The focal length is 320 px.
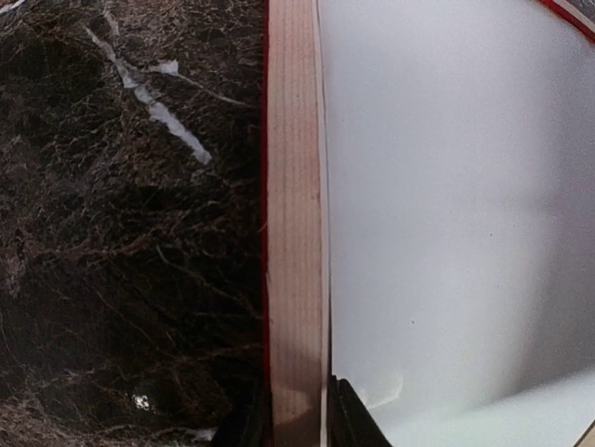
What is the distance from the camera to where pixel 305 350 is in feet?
0.282

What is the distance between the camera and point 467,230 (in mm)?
120

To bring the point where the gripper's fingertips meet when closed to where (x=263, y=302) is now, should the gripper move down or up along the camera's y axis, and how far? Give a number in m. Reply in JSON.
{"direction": "up", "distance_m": 0.029}

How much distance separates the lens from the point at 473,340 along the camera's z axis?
118 mm

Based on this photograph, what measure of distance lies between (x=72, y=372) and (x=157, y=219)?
69 millimetres

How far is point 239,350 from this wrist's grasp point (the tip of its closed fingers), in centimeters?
2.5

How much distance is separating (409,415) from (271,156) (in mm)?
116

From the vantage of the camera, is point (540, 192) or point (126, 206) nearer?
point (126, 206)

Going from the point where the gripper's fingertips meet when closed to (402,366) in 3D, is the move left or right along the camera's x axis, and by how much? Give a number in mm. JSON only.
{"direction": "right", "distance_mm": 41}

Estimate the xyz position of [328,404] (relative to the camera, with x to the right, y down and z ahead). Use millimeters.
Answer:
(12, 55, 87)

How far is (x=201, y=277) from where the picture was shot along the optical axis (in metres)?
0.103

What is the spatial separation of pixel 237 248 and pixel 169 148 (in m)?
0.042

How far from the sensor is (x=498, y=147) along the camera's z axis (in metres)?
0.127

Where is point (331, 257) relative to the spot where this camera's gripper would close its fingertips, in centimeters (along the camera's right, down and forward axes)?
(1.2, -4.3, 1.5)

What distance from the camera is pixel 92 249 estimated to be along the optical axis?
0.097 metres

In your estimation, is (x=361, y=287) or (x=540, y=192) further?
(x=540, y=192)

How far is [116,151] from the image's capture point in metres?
0.100

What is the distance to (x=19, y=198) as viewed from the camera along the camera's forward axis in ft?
0.299

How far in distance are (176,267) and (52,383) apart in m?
0.073

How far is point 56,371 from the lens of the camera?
0.297ft

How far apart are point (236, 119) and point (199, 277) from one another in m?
0.056

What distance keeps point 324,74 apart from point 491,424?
184mm

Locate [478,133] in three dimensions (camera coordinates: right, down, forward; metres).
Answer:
(0.087, -0.042, 0.125)

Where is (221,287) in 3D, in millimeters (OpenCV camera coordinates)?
(-23, 21, 104)

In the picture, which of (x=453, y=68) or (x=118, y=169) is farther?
(x=453, y=68)
